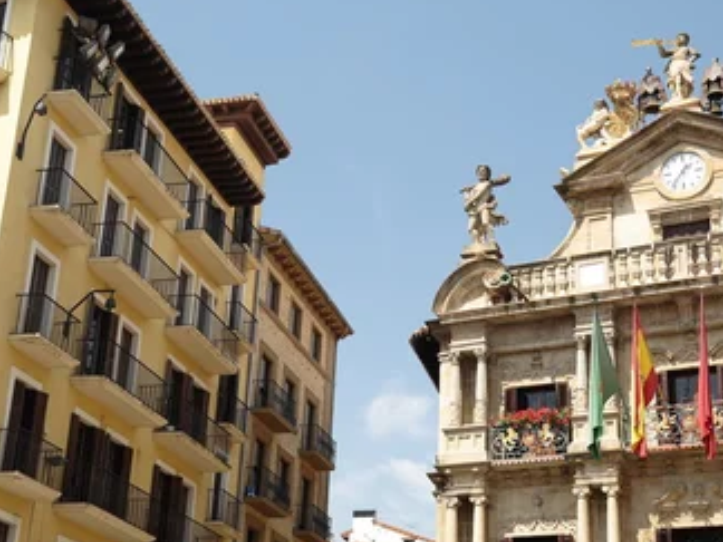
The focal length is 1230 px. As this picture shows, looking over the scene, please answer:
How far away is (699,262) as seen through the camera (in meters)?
31.6

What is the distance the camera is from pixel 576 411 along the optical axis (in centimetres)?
3133

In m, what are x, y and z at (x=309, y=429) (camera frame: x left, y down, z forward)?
(1.86, 5.62, 43.43)

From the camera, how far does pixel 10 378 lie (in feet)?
84.6

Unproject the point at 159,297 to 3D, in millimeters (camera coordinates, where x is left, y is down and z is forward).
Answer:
(5025, 673, 30727)

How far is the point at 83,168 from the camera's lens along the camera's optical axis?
96.9 feet

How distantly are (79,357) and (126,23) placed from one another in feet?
28.5

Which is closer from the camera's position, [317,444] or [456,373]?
[456,373]

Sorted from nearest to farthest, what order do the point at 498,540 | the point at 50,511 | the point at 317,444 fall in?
1. the point at 50,511
2. the point at 498,540
3. the point at 317,444

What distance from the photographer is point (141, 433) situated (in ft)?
100

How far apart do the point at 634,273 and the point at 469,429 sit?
601 cm

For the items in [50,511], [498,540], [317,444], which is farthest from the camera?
[317,444]

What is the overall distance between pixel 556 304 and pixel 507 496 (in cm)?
525

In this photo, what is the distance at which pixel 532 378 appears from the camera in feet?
108

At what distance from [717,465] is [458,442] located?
667 cm

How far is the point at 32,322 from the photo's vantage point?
2637 centimetres

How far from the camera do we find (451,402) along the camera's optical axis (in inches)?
1301

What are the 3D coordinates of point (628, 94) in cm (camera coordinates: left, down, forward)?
(-766, -506, 3520)

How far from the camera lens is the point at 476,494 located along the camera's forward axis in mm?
31436

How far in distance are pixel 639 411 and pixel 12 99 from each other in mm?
16119

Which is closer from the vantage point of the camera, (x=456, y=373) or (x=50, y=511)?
(x=50, y=511)

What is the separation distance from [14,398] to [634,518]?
15078 mm
